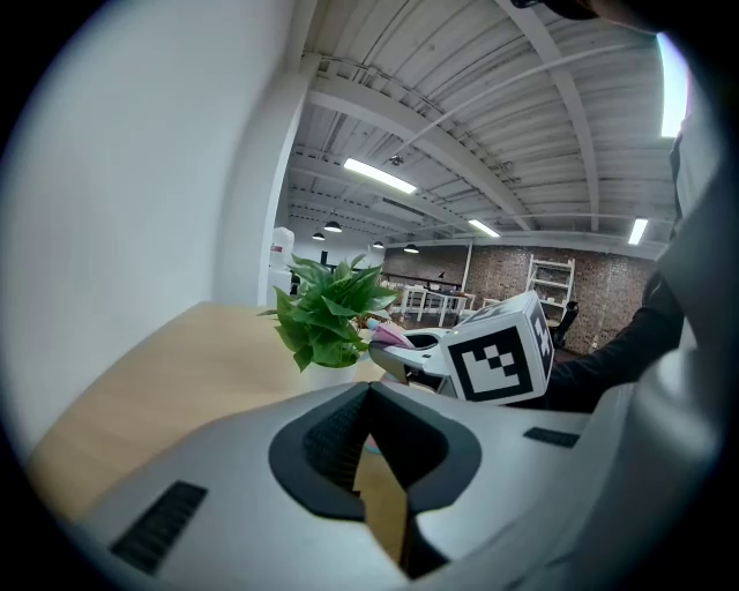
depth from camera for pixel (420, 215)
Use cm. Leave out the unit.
394
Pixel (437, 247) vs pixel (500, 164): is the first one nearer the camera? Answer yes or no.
No.
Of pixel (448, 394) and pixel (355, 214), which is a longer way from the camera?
pixel (355, 214)
